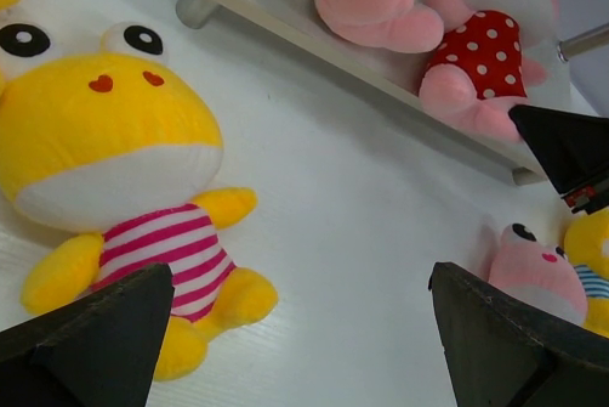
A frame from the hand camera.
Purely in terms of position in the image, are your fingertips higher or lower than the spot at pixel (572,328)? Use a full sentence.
In the image, the fingertips appear higher than the spot at pixel (572,328).
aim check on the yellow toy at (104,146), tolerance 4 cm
Nope.
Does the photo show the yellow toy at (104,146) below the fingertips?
Nope.
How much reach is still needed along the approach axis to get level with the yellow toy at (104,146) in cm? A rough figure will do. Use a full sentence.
Only counting the approach direction, the yellow toy at (104,146) is forward of the fingertip plane by 9 cm.
